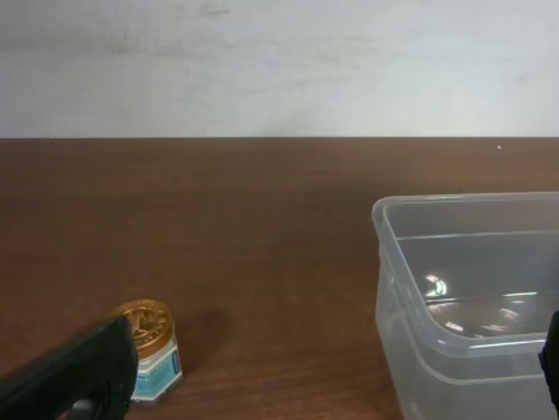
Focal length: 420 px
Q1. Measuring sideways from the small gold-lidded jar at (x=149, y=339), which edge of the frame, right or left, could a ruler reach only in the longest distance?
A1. Right.

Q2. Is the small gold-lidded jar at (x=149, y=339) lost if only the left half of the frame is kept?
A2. No.

